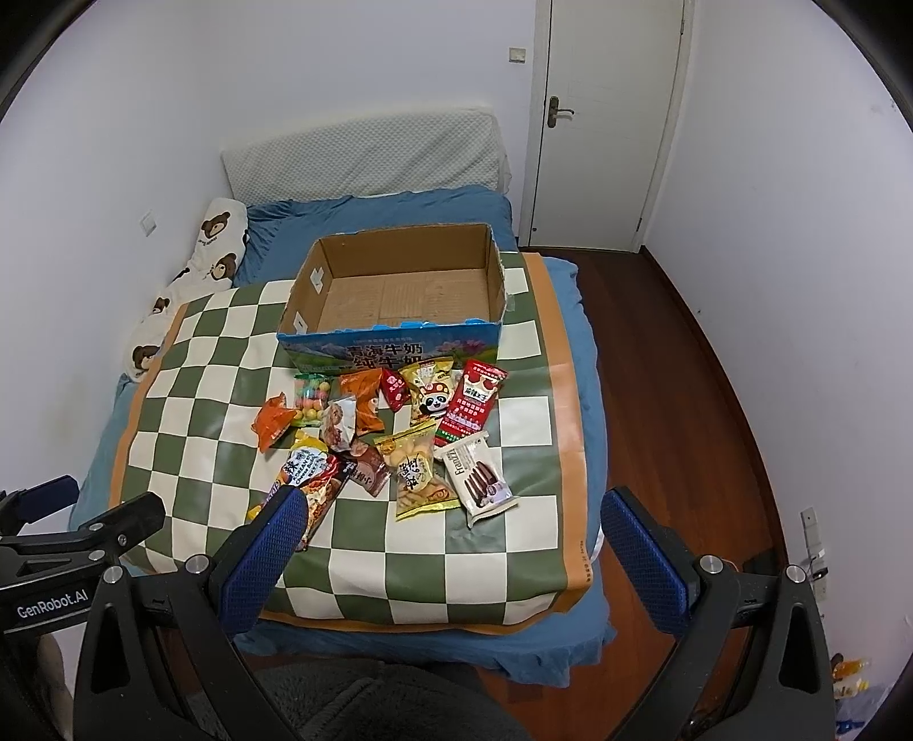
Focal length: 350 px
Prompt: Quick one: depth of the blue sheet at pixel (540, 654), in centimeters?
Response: 51.4 centimeters.

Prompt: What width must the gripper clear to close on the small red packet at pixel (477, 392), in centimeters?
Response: 5.2 centimeters.

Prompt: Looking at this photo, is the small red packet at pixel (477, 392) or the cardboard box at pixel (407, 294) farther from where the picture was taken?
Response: The cardboard box.

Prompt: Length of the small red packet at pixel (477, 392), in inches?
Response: 4.3 inches.

